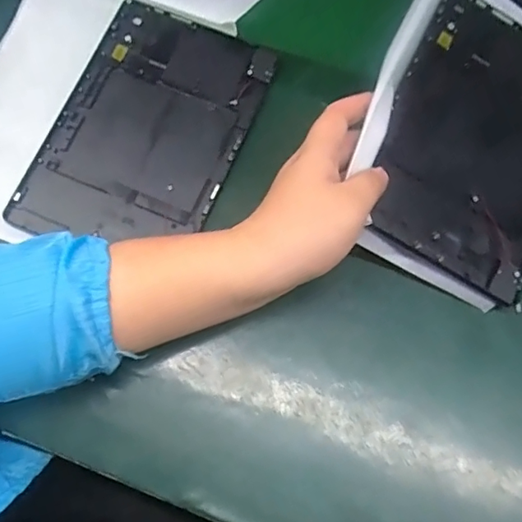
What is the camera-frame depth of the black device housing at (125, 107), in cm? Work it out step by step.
Edge pixels: (148, 5), (38, 234)
Actual size parallel to the image plane ≈ 21.9 cm
Size in the image = sqrt((148 - 38)^2 + (234 - 5)^2) = 254 px
Focal length ≈ 540 px
Distance = focal length * actual size / size in the image = 540 * 21.9 / 254 = 46.6 cm
